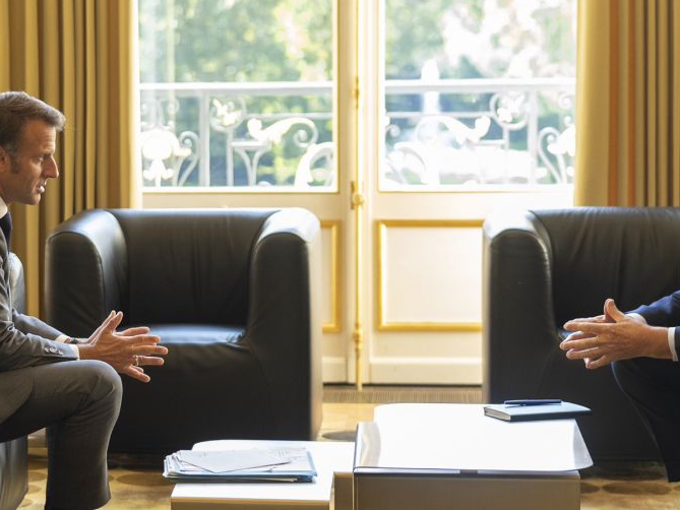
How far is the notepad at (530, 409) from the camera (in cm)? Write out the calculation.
Edges: (484, 413), (588, 408)
Actual size: about 22.2 cm
Size in pixels = sqrt((588 - 484)^2 + (413 - 408)^2) = 104 px
Focal length: about 1190 px
Distance = focal length * actual size / size in pixels = 1190 * 22.2 / 104 = 254.0 cm
